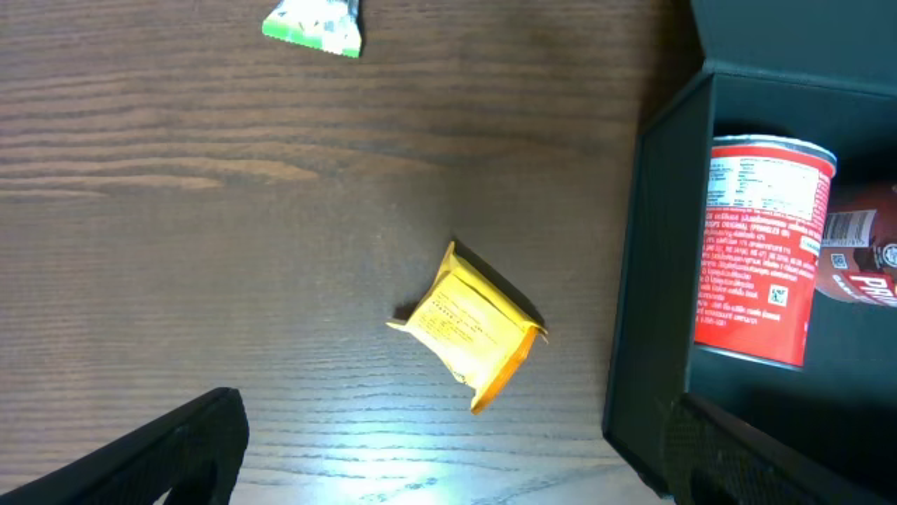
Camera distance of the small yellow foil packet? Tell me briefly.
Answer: 9.5 in, roughly.
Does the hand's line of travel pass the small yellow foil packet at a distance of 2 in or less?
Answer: No.
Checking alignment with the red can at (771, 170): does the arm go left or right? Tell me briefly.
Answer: Hmm, right.
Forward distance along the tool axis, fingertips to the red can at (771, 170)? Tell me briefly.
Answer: The red can at (771, 170): 5.1 in.
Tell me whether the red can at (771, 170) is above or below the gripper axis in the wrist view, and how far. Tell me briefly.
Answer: Just 0.6 in up.
